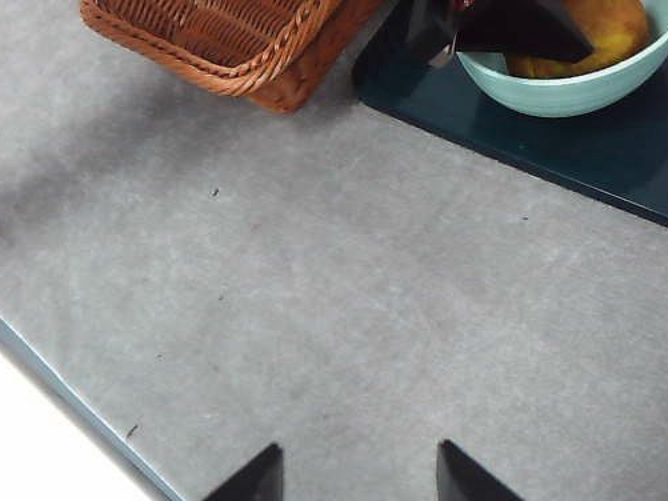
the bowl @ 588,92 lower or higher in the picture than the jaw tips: higher
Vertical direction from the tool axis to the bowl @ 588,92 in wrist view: up
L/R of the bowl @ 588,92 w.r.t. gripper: right
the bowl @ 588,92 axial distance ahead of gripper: 20 centimeters
